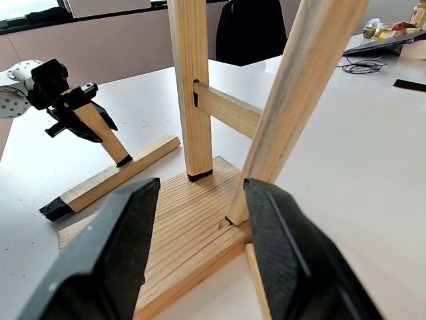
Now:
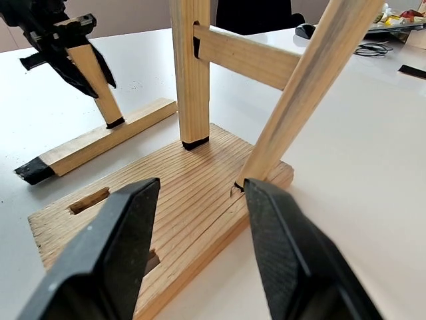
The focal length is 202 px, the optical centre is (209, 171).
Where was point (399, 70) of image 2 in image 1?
[394, 85]
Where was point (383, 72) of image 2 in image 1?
[378, 88]
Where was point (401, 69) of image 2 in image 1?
[396, 83]
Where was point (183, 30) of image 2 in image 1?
[184, 87]
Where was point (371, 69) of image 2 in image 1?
[366, 87]
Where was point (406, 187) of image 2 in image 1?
[407, 204]
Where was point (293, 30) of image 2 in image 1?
hidden
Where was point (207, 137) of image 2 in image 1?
[210, 170]
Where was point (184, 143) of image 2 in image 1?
[188, 175]
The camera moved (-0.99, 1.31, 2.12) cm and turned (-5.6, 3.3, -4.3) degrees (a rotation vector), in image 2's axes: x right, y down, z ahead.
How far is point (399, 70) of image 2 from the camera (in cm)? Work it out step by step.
Match in image 1: (394, 85)
Lens distortion: small
Without the rotation = (394, 85) rotated by (5.6, -3.3, 4.3) degrees = (387, 80)
Parallax in x = 387 - 399 = -12 px
Pixels from centre = 387 - 209 = 178 px
Depth = (focal length × move right - pixels from centre × move ahead) / parallax = (202 × (-0.99) - 178 × 2.12) / (-12) = (-199.98 - 377.36) / (-12) = -577.34 / (-12) = 48.1 cm
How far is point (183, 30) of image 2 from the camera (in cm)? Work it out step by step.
Match in image 1: (184, 87)
Lens distortion: small
Without the rotation = (184, 87) rotated by (5.6, -3.3, 4.3) degrees = (178, 60)
Parallax in y = 60 - 30 = 30 px
Pixels from centre = 60 - 171 = -111 px
Depth = (focal length × move down - pixels from centre × move ahead) / parallax = (202 × 1.31 - (-111) × 2.12) / 30 = (264.62 - (-235.32)) / 30 = 499.94 / 30 = 16.7 cm
